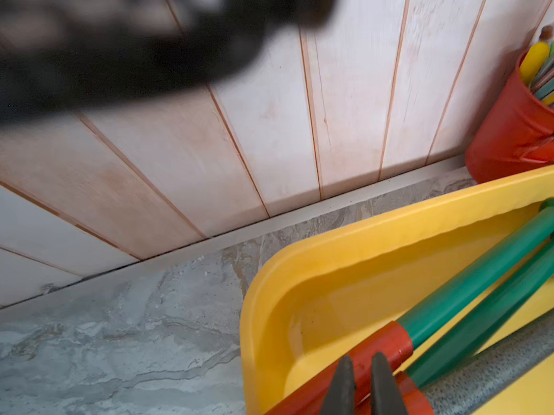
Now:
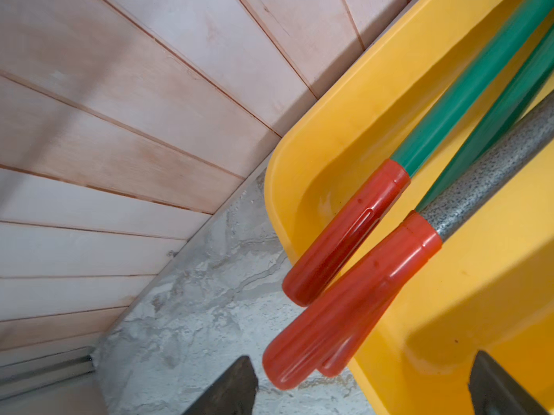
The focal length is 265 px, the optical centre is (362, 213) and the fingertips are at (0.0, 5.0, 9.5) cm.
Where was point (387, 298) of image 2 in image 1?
out of view
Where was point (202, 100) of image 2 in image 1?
[217, 157]
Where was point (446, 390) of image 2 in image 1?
out of view
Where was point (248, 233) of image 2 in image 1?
[181, 310]
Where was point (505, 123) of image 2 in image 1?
[489, 329]
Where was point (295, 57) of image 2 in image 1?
[324, 162]
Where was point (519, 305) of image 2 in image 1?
out of view
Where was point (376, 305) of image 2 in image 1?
out of view
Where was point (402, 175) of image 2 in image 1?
[408, 347]
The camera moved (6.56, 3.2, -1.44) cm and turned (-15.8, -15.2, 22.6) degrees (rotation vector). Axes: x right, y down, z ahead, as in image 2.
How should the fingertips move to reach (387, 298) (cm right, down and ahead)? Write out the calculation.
In image 1: out of view, so can't triangulate
Estimated depth: about 14.5 cm
Right of the camera: about 1.4 cm
Down from the camera: about 4.3 cm
Offset = (right, down, depth) - fingertips = (1.4, 4.3, 14.5) - (0.0, 5.0, 9.5) = (1.4, -0.7, 5.0) cm
If I closed now, would that point be between the fingertips? no
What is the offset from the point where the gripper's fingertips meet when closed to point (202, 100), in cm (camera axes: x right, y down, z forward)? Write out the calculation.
In image 1: (217, 157)
Lens distortion: small
With the camera's turn undone = (217, 157) rotated by (15.8, 15.2, -22.6) degrees = (268, 134)
Shift in x = 268 - 202 = 66 px
Pixels from centre = 268 - 362 = -94 px
Depth = (focal length * move right - pixels from centre * move ahead) / shift = (265 * 6.56 - (-94) * (-1.44)) / 66 = (1738.4 - 135.36) / 66 = 1603.04 / 66 = 24.3 cm
Right of the camera: about -14.7 cm
Down from the camera: about -9.8 cm
Offset = (right, down, depth) - fingertips = (-14.7, -9.8, 24.3) - (0.0, 5.0, 9.5) = (-14.7, -14.8, 14.8) cm
If I closed now, would that point be between the fingertips? no
